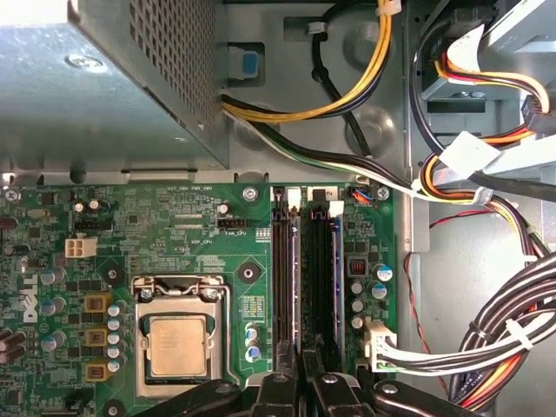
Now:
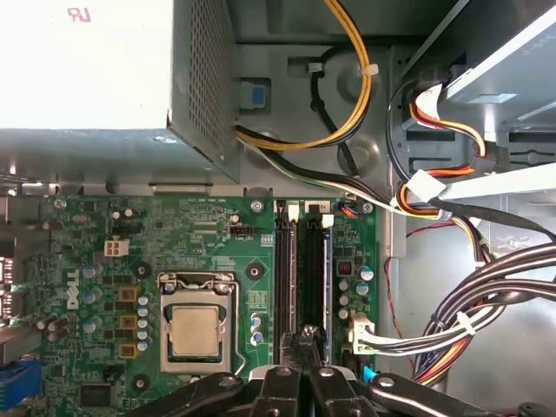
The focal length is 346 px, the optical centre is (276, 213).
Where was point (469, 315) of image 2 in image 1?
[522, 324]
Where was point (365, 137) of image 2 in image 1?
[377, 111]
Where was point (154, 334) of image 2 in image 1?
[129, 350]
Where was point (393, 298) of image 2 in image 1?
[415, 301]
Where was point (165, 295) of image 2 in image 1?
[141, 304]
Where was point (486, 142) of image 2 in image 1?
[548, 96]
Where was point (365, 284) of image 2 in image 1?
[382, 286]
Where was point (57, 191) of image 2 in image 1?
[12, 182]
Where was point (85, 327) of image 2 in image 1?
[43, 345]
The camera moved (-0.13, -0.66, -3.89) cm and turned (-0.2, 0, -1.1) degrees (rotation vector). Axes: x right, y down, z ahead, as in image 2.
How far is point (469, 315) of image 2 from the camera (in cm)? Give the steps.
Match in image 1: (522, 324)
Lens distortion: small
Without the rotation = (522, 324) rotated by (0.2, 0, 1.1) degrees = (520, 327)
Parallax in x = 520 − 469 = 51 px
Pixels from centre = 520 − 276 = 244 px
Depth = (focal length × move right − pixels from centre × move ahead) / parallax = (346 × (-0.13) − 244 × (-3.89)) / 51 = (-44.98 − (-949.16)) / 51 = 904.18 / 51 = 17.7 cm
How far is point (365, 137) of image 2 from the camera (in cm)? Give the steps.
Match in image 1: (377, 111)
Lens distortion: small
Without the rotation = (377, 111) rotated by (0.2, 0, 1.1) degrees = (379, 112)
Parallax in y = 112 − 137 = -25 px
Pixels from centre = 112 − 213 = -101 px
Depth = (focal length × move down − pixels from centre × move ahead) / parallax = (346 × (-0.66) − (-101) × (-3.89)) / (-25) = (-228.36 − 392.89) / (-25) = -621.25 / (-25) = 24.9 cm
